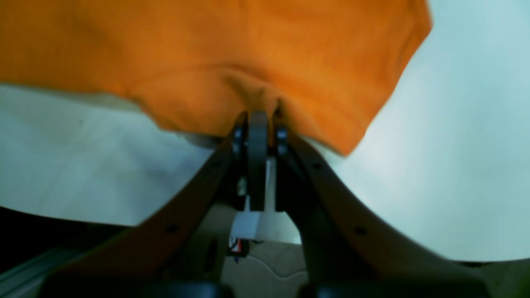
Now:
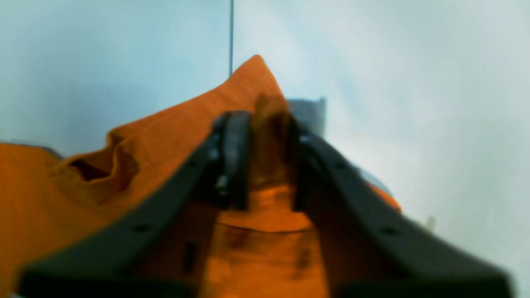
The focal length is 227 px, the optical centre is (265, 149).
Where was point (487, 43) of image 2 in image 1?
out of view
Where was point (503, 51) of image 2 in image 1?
out of view
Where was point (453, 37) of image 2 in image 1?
out of view
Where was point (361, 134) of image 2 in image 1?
out of view
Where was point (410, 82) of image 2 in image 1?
out of view
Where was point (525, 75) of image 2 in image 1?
out of view
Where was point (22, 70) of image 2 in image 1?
out of view
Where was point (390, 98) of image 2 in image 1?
out of view
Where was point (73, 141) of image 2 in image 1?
out of view
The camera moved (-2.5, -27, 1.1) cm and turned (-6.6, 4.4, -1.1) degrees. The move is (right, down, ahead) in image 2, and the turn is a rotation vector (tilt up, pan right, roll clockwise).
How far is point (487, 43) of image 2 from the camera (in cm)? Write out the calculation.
Match in image 1: out of view, so can't triangulate
Depth by eye ~ 11.0 cm
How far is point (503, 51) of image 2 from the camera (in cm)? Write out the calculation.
Match in image 1: out of view, so can't triangulate
Depth by eye ~ 11.0 cm
